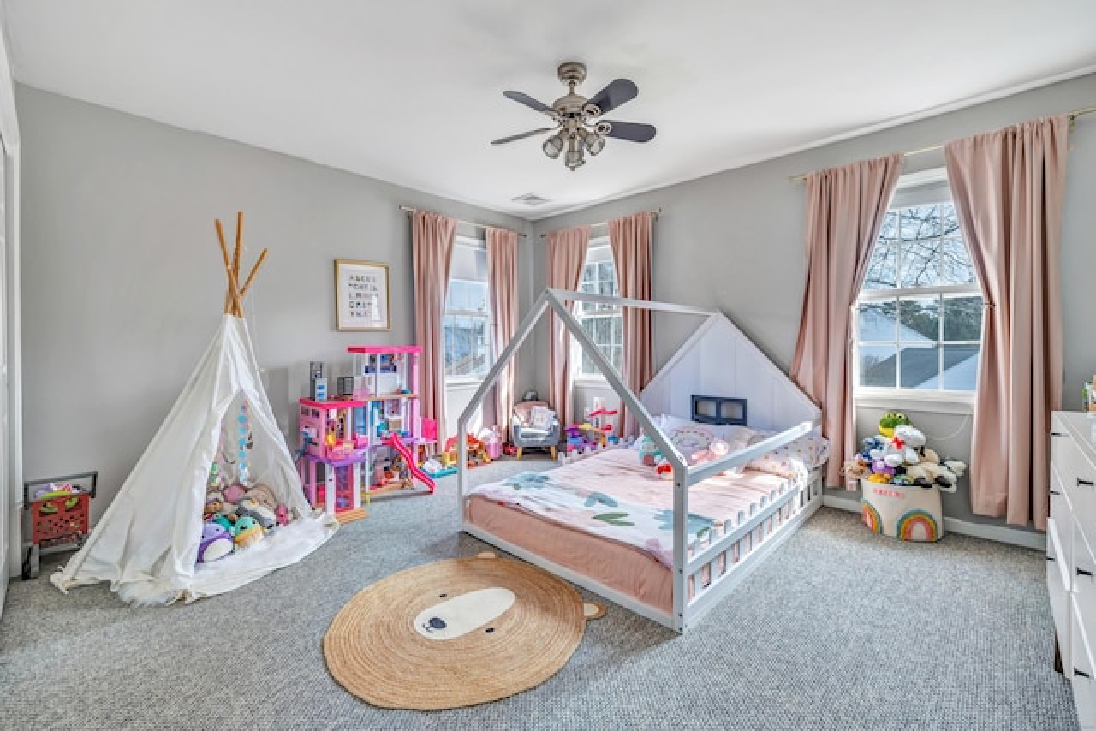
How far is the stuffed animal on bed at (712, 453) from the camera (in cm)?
330.7
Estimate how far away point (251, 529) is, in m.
2.770
